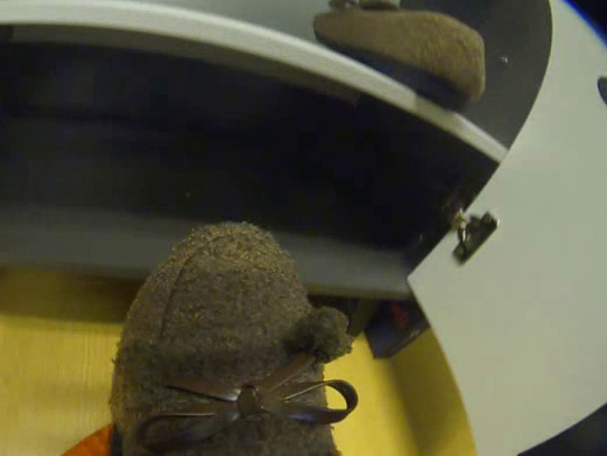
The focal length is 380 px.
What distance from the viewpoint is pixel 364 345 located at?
1.816 ft

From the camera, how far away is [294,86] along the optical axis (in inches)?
20.52

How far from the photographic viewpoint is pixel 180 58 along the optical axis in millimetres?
437

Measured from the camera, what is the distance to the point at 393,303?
0.55m

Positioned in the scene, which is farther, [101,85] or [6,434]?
[101,85]

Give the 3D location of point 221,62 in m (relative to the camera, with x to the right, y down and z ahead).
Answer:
(-0.085, -0.258, 0.464)

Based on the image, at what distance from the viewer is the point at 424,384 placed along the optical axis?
55.6 centimetres

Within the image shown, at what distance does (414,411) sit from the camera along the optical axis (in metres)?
0.49

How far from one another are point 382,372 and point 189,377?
482 millimetres

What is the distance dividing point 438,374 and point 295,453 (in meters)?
0.59

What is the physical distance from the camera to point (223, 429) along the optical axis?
0.325ft

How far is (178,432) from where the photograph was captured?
0.09 m

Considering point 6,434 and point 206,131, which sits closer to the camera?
point 6,434

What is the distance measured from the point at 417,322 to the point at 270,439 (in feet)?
1.50

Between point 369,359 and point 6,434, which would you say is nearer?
point 6,434

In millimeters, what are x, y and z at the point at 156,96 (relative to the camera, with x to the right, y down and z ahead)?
(-181, -211, 459)

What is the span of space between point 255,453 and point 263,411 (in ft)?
0.05
